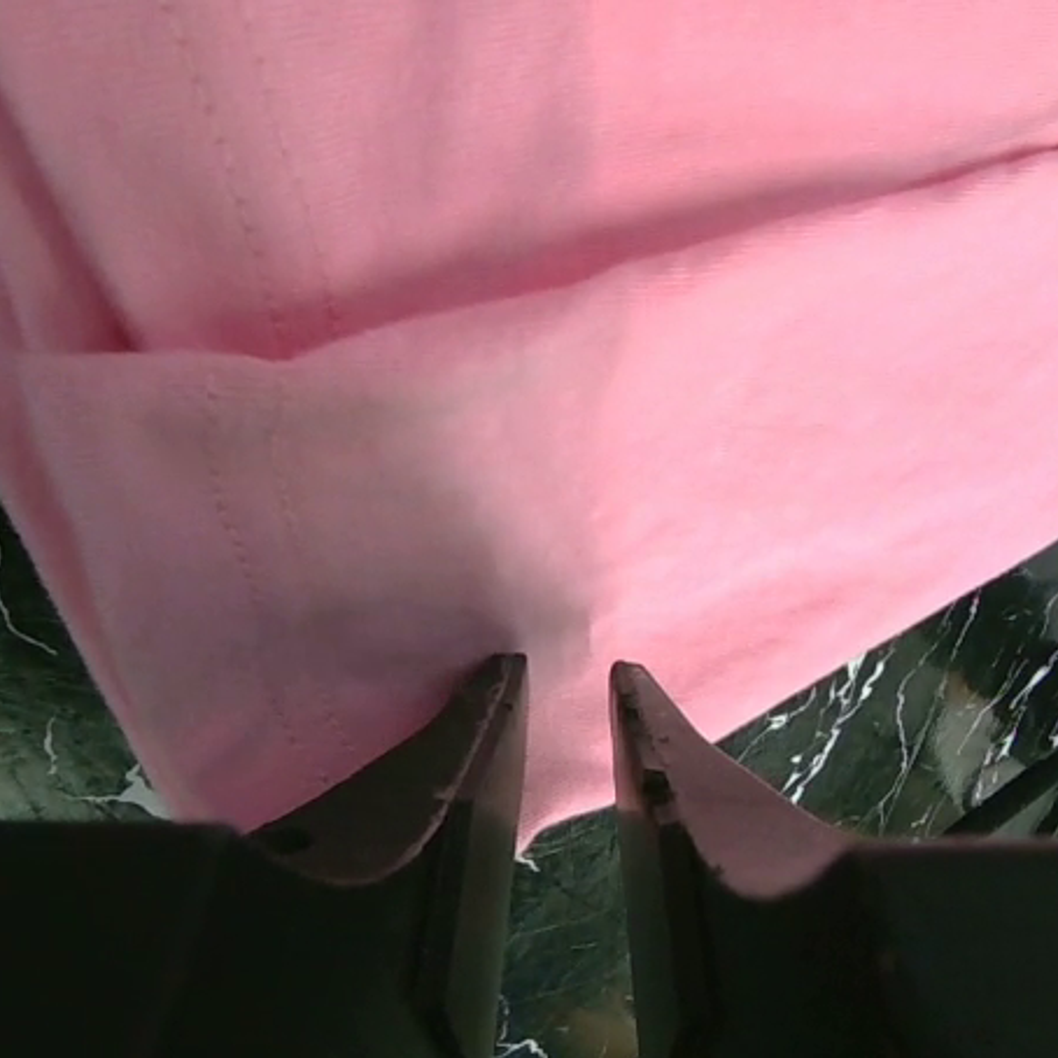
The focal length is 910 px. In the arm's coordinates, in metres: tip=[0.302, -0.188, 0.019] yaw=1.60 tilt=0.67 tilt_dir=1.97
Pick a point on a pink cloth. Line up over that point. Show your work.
Pink cloth: at (388, 343)
Where the gripper would land: (551, 674)
Error right in the image ≈ -0.024 m
Error up in the image ≈ 0.065 m
Image right, in the arm's axes = (cos(yaw), sin(yaw)) = (cos(1.60), sin(1.60)) = (-0.029, 1.000)
Image up, in the arm's axes = (-sin(yaw), cos(yaw)) = (-1.000, -0.029)
Move = error right × image right + error up × image up = -0.024 × (-0.029, 1.000) + 0.065 × (-1.000, -0.029) = (-0.064, -0.026) m
Goal = tip + move = (0.302, -0.188) + (-0.064, -0.026) = (0.238, -0.214) m
Distance to move = √((-0.064)² + (-0.026)²) = 0.069 m
Lined up already (within 0.02 m)? 0.069 ≥ 0.02, so no
